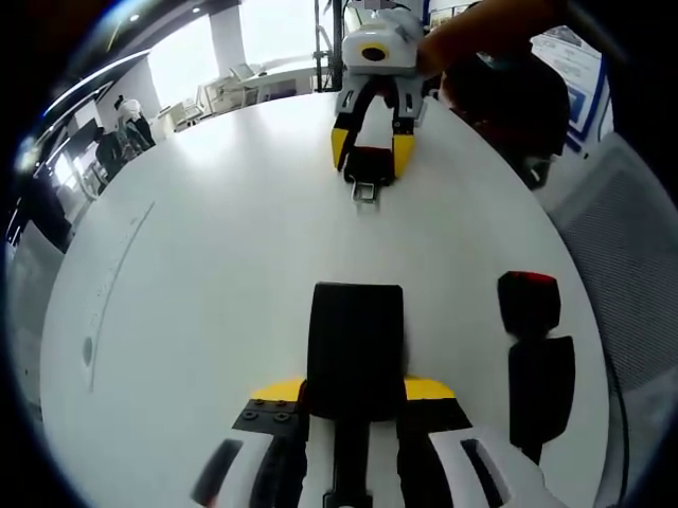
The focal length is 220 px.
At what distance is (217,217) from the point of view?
20.7cm

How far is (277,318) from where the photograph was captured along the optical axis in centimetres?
14.8

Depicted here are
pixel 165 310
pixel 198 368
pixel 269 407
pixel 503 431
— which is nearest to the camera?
pixel 269 407

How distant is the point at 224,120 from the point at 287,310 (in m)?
0.61

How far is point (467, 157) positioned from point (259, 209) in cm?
28.9

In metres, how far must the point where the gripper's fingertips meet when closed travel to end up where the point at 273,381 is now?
0.05

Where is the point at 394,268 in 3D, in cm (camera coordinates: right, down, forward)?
(3.3, -0.3, 16.6)

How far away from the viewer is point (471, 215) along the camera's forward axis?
0.645 ft

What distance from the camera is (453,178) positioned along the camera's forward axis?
0.23m

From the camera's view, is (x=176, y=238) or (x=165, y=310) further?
(x=176, y=238)

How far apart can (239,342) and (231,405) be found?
0.151ft

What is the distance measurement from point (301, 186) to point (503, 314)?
224 mm

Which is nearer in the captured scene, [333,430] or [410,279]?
[333,430]

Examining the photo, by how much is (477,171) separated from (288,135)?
29.0cm

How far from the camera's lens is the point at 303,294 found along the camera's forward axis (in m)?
0.16

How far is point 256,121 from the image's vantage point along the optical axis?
378mm

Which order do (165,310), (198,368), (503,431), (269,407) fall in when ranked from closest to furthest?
(269,407) < (503,431) < (198,368) < (165,310)

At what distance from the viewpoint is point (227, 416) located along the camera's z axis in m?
0.11

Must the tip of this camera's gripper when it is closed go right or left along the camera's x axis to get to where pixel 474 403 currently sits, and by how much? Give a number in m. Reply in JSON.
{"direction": "right", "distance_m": 0.076}

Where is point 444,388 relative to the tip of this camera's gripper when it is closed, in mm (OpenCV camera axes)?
(39, -6, -30)

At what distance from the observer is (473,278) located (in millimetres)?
159

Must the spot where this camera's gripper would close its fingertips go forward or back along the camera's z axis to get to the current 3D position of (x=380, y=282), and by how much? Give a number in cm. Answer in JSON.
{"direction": "forward", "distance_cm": 4.5}

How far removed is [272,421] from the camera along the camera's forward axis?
0.07m

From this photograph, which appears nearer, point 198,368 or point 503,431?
point 503,431

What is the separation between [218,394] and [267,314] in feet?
0.23

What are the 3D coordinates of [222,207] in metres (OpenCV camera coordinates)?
(-0.143, -0.072, 0.216)

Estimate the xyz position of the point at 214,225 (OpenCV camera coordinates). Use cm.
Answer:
(-14.2, -4.8, 20.1)
